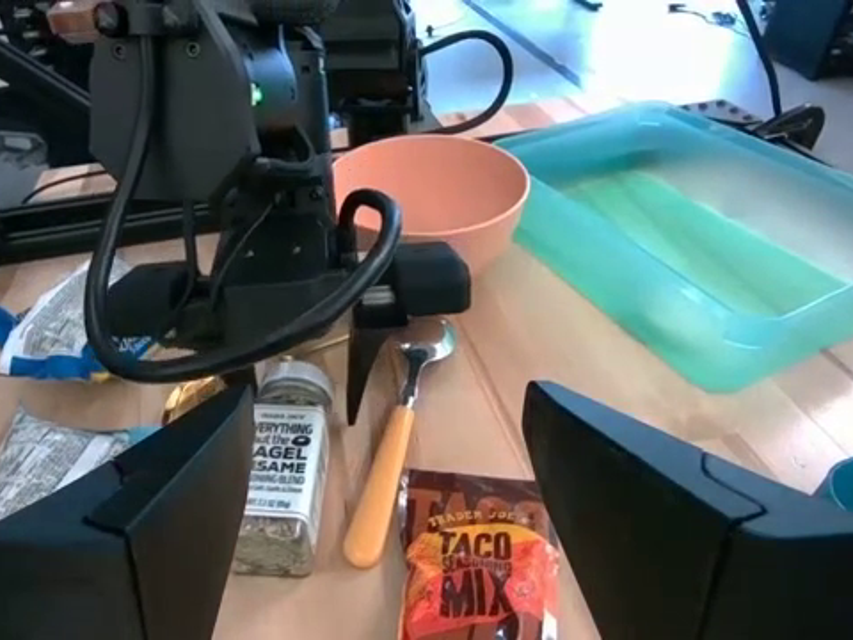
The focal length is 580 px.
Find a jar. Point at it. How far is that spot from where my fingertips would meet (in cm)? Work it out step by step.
Where the fingertips would meet: at (404, 414), depth ≈ 10.9 cm
Jar: at (279, 489), depth ≈ 27.0 cm
Forward = object depth - fingertip depth = 27.0 - 10.9 = 16.1 cm
Right of the fingertips ≈ -4.2 cm
Down from the fingertips ≈ 6.3 cm
Total distance = √(forward² + right² + down²) = √(16.1² + (-4.2)² + 6.3²) = 17.8 cm
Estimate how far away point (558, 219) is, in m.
0.42
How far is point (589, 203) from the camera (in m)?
0.51
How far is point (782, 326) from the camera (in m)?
0.31
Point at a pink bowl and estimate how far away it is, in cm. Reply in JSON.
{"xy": [430, 187], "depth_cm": 48.0}
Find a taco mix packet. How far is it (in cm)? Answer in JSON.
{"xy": [480, 569], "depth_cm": 25.5}
